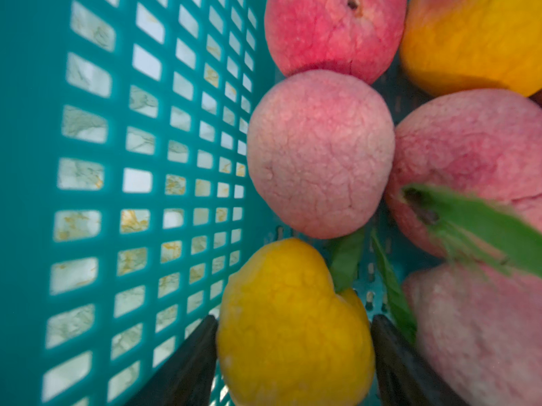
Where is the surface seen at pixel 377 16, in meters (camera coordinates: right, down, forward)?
(0.039, -0.064, 0.079)

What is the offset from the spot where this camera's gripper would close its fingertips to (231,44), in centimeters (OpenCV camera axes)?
(-2.6, -11.6, 0.8)

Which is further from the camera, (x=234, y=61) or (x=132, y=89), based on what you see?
(x=234, y=61)

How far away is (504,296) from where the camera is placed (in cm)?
6.2

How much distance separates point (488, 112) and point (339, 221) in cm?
5.9

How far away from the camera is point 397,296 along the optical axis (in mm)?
88

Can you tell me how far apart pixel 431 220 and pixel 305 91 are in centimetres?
6.3

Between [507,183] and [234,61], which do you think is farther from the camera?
[234,61]

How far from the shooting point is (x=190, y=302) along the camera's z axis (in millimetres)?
89

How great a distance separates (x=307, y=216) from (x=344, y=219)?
1.4 cm

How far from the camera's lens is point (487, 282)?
0.218ft

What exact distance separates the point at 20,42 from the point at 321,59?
8.1 centimetres

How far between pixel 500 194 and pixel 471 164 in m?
0.013

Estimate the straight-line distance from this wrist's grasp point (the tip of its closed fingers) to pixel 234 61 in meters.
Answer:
0.114

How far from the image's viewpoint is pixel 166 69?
0.239 ft

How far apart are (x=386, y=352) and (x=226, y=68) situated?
0.122 metres

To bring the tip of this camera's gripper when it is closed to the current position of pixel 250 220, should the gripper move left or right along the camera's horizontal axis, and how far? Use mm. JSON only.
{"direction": "left", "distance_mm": 20}

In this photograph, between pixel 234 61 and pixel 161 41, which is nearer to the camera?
pixel 161 41

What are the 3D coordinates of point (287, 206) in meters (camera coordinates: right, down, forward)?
(0.007, 0.001, 0.085)

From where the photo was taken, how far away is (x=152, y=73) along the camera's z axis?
69mm

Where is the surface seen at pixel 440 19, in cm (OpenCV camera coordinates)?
(6.3, -6.4, 7.8)

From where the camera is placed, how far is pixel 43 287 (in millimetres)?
51

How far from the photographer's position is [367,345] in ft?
0.253

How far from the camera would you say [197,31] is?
8.4cm
